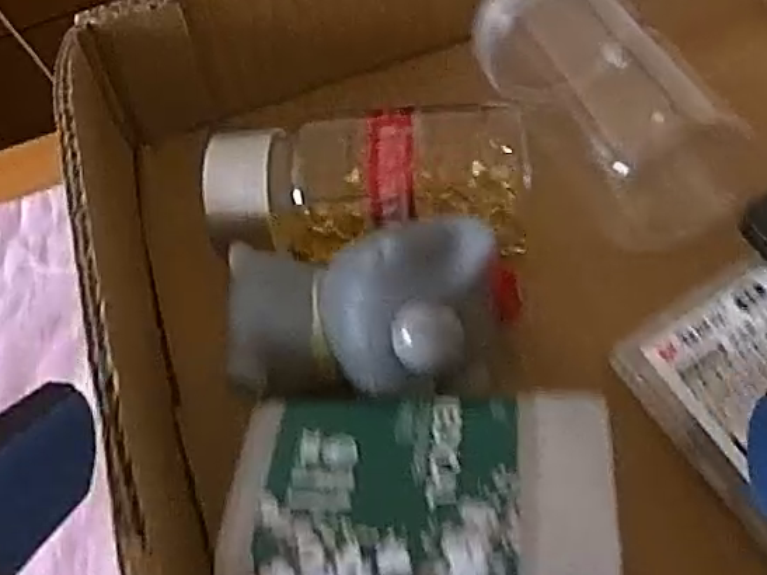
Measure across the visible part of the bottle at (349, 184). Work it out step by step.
Physical span ≈ 9.0 cm
Endpoints: (202, 191), (527, 177)
Apparent span = √((527 − 202)² + (191 − 177)²) = 325 px
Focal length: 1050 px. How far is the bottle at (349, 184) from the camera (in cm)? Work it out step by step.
Depth = focal length × physical span / apparent span = 1050 × 9.0 / 325 = 29.1 cm
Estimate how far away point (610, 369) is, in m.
0.279
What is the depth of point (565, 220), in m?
0.317
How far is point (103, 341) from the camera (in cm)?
23.8
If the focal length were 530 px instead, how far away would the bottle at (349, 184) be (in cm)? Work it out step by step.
Depth = focal length × physical span / apparent span = 530 × 9.0 / 325 = 14.7 cm
